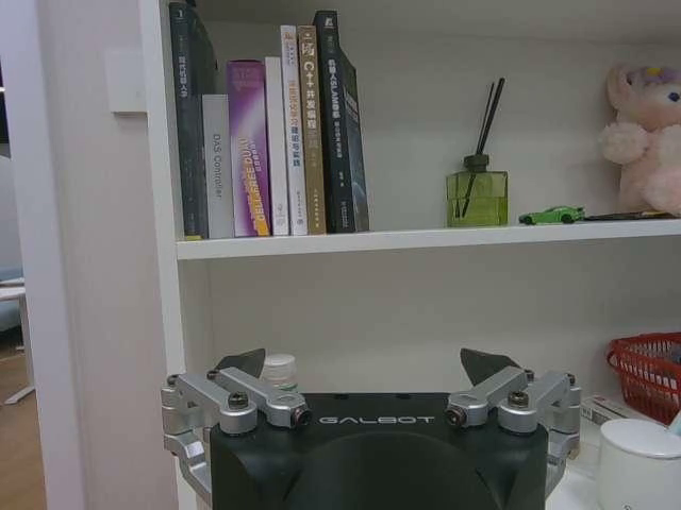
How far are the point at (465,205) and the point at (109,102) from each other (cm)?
Around 57.1 centimeters, point to point.

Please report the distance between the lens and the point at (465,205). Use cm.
Estimated at 68.8 centimeters.

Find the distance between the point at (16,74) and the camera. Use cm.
Maybe 58.6 centimeters.

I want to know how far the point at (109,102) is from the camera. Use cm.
Depth: 61.5 centimeters.

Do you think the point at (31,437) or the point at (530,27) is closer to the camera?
The point at (530,27) is closer.

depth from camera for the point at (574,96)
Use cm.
75.0 centimeters.

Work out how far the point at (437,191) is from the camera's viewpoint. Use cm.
Its depth is about 71.4 centimeters.

